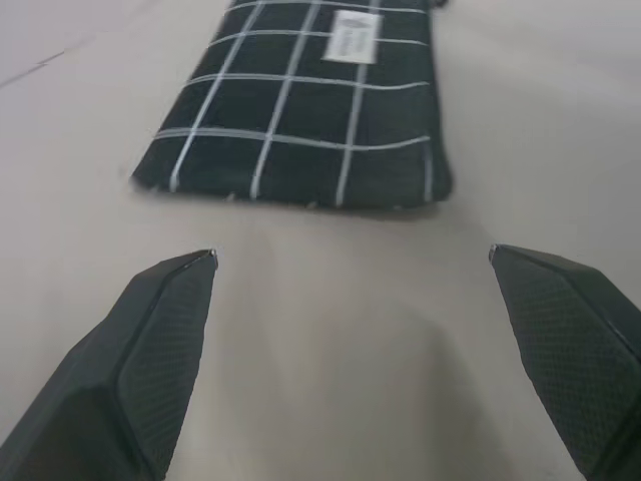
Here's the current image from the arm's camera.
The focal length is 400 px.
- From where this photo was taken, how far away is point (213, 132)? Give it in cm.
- about 15 centimeters
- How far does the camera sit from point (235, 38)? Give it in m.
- about 0.18 meters
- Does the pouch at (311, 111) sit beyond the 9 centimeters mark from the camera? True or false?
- true
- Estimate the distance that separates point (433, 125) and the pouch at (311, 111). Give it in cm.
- about 5 centimeters
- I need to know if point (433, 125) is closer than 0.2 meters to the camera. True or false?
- true
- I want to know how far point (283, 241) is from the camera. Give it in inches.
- about 5 inches
